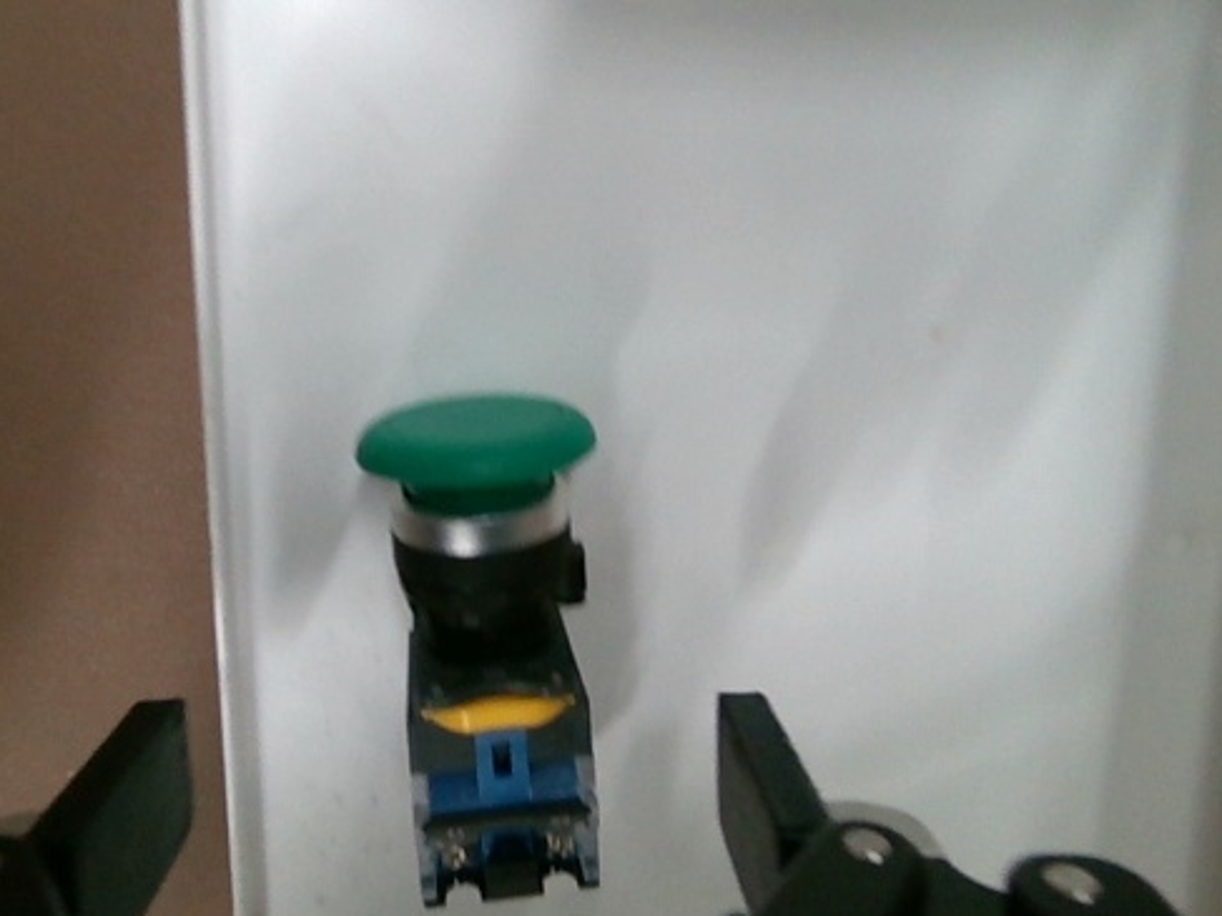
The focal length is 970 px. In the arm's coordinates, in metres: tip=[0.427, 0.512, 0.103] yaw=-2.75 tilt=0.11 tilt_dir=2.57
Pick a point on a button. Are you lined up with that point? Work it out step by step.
Button: pixel (478, 611)
Where the gripper would land: (449, 596)
Offset right in the image ≈ 0.006 m
Offset up in the image ≈ -0.004 m
Image right, in the arm's axes = (cos(yaw), sin(yaw)) = (cos(-2.75), sin(-2.75)) = (-0.924, -0.382)
Image up, in the arm's axes = (-sin(yaw), cos(yaw)) = (0.382, -0.924)
Move = offset right × image right + offset up × image up = 0.006 × (-0.924, -0.382) + (-0.004) × (0.382, -0.924) = (-0.007, 0.001) m
Goal = tip + move = (0.427, 0.512) + (-0.007, 0.001) = (0.420, 0.513) m
Distance to move = √((-0.007)² + 0.001²) = 0.007 m
Lined up (within 0.02 m)? 0.007 < 0.02, so yes
